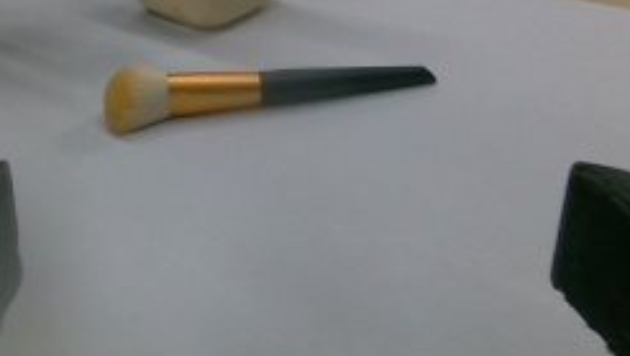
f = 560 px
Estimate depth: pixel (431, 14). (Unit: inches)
15.0 inches

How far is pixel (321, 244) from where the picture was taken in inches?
8.2 inches

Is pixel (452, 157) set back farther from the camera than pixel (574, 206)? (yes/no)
yes

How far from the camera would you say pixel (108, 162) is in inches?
9.5 inches

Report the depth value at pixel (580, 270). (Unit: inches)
3.6 inches

